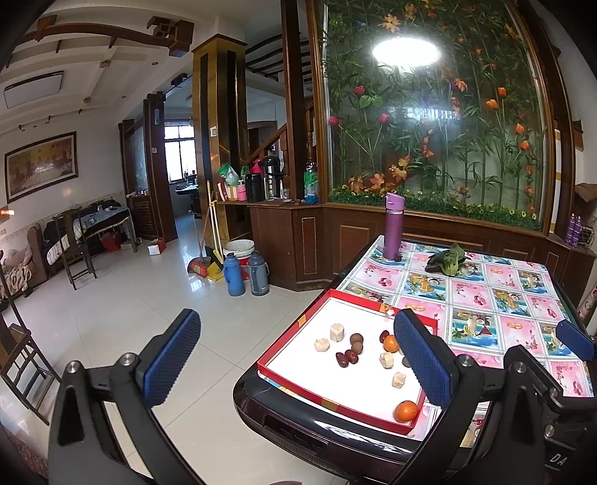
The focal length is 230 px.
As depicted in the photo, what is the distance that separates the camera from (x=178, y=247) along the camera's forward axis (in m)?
3.01

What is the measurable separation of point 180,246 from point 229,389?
253.2 centimetres

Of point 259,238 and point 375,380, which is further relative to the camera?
point 259,238

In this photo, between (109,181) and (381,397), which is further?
(109,181)

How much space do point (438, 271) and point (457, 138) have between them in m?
1.09

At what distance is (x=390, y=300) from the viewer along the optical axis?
520mm

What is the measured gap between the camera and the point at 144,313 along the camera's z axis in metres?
1.59

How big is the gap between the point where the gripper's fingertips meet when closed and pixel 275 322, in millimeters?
1507

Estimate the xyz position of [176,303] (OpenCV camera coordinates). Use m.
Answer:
(-1.029, 0.497, 1.751)

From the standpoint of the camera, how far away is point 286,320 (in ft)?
5.10

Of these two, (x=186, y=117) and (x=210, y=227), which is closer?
(x=210, y=227)

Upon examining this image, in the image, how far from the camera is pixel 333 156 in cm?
159.9

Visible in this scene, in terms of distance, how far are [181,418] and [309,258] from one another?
4.775ft

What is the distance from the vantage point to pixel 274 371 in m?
0.34

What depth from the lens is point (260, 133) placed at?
17.841 feet

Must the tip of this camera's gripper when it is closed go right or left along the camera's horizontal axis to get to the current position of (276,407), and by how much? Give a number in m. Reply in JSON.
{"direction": "left", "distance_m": 0.029}

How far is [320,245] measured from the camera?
1.80 m

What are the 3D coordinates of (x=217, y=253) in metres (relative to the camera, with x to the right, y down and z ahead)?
(-0.792, 0.072, 2.224)

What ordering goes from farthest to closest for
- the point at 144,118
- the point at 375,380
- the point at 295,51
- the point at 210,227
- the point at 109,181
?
the point at 109,181 → the point at 144,118 → the point at 210,227 → the point at 295,51 → the point at 375,380

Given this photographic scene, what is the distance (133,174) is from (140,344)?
3732mm

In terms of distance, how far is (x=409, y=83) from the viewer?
1105mm

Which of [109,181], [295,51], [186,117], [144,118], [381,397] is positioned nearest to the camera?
[381,397]

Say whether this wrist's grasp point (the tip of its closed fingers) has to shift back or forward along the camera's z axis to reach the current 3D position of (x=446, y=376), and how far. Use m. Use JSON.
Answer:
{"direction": "back", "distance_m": 0.076}

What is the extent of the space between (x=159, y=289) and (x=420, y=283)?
2.21 metres

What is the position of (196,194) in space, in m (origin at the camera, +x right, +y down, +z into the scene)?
(-1.866, -0.976, 3.972)

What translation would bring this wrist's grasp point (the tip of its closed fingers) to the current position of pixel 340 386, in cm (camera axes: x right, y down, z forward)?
(7.0, 18.4, 17.3)

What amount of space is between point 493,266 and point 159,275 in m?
2.76
